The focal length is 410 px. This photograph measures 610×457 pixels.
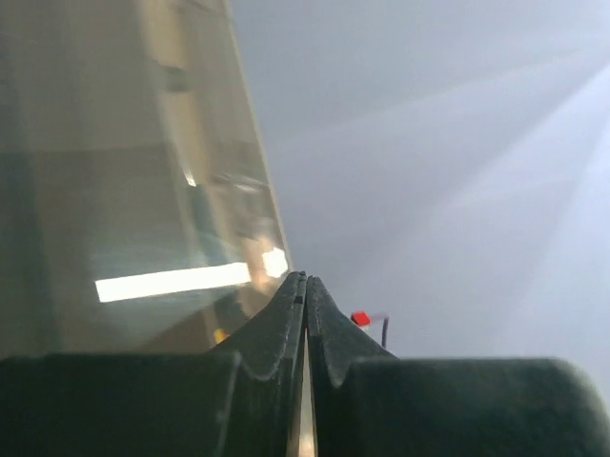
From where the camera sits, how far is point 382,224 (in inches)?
35.17

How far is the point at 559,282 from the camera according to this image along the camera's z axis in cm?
81.4

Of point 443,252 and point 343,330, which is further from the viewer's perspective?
point 443,252

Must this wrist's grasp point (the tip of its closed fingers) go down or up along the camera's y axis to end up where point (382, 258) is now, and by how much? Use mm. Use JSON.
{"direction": "down", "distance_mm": 46}

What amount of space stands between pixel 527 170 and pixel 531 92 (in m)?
0.162

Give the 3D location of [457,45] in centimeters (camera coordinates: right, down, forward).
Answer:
(29.7, -35.8, 79.7)

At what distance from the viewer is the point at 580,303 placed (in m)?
0.803

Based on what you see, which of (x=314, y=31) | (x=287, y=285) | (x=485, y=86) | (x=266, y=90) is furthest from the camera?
(x=485, y=86)

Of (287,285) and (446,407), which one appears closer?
(446,407)

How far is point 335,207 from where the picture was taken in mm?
915

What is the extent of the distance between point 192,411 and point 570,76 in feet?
3.331

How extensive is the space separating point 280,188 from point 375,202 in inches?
8.47

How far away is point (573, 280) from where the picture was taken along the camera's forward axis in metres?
0.808

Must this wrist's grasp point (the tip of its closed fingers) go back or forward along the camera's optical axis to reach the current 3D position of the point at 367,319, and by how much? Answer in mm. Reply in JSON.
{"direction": "forward", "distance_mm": 740}

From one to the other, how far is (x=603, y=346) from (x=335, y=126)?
2.317 feet

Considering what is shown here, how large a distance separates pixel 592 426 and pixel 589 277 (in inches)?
37.33

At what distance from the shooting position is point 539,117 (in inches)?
32.76

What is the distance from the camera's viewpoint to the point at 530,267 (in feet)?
2.713

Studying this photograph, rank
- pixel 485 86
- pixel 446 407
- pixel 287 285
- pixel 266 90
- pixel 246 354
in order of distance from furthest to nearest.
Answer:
pixel 485 86
pixel 266 90
pixel 287 285
pixel 246 354
pixel 446 407

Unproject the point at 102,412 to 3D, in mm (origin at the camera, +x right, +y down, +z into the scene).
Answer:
(-15, 14, 31)

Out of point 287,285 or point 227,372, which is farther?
point 287,285

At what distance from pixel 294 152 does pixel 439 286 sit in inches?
17.04

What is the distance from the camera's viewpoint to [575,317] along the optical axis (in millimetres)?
805

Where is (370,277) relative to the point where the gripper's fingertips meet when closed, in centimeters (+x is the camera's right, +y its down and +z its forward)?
(14.3, 8.8, 74.8)

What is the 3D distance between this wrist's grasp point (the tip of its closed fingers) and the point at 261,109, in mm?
758

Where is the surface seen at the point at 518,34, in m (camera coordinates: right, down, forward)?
(0.431, -0.391, 0.819)

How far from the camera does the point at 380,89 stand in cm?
85.3
